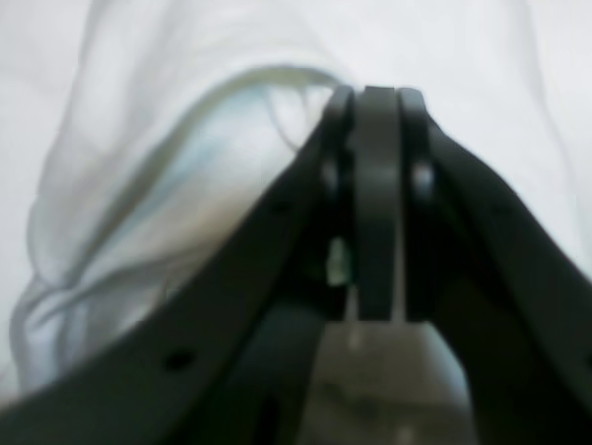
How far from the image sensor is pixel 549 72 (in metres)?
0.153

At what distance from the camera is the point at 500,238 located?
7.5cm

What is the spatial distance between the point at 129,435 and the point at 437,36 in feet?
0.445

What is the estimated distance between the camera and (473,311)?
8.0 centimetres

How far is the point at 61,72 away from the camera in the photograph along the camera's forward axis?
18.7 cm

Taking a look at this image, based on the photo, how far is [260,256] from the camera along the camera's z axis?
0.078 meters

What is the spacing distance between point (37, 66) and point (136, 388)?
161mm

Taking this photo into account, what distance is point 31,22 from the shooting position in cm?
19.0

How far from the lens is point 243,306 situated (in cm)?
7.0

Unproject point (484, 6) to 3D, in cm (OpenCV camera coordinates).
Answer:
(5.6, -6.4, 14.9)

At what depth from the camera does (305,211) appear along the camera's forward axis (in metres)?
0.086

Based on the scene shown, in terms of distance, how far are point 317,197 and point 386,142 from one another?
0.055 ft

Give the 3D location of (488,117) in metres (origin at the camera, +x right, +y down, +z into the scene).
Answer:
(0.056, -0.030, 0.149)

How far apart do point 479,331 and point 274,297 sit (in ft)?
0.100

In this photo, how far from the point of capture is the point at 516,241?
74mm

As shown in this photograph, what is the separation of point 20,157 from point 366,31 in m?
0.120

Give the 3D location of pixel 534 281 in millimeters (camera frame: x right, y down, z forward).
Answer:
(31, 8, 67)
